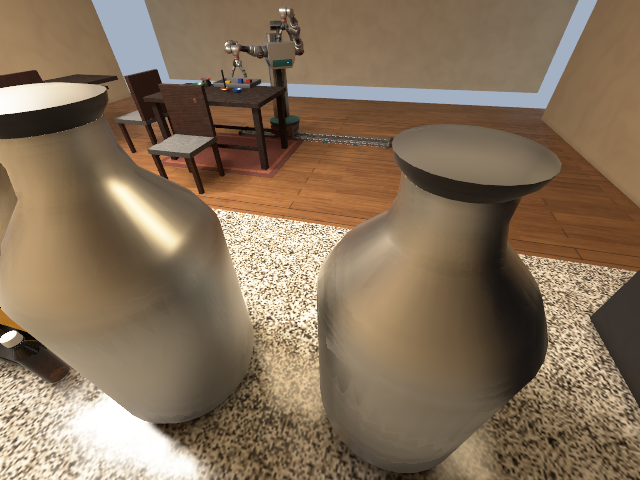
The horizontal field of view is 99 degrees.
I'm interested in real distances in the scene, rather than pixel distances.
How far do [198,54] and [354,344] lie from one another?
30.376ft

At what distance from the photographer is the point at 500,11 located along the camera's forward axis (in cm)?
534.4

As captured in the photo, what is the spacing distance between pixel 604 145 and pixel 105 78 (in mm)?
6429

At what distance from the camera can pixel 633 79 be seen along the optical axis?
2862mm

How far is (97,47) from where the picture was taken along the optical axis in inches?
217.11

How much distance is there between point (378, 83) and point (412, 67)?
0.805 meters

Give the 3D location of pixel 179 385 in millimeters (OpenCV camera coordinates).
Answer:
(-207, 214, 405)

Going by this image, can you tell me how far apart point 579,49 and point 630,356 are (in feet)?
17.605

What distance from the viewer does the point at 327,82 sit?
6.921m

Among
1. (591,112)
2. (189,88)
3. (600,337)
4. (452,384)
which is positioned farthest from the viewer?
(591,112)

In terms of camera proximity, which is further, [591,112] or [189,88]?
[591,112]

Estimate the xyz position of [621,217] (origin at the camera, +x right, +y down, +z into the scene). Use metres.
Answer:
(2.686, -0.200, 2.448)

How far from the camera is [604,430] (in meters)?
0.471

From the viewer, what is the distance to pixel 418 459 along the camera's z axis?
14.14 inches

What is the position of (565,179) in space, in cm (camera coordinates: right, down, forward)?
(267.8, -66.0, 299.7)

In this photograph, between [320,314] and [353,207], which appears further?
[353,207]

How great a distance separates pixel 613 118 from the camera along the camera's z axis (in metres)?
3.046

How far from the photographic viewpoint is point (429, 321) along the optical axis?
23.6 cm

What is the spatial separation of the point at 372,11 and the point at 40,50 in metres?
6.203

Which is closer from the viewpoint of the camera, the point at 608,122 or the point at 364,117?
the point at 608,122

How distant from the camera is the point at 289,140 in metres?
4.007

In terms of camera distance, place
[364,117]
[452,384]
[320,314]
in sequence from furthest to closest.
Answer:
1. [364,117]
2. [320,314]
3. [452,384]

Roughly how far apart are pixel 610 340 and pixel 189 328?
81.5 centimetres
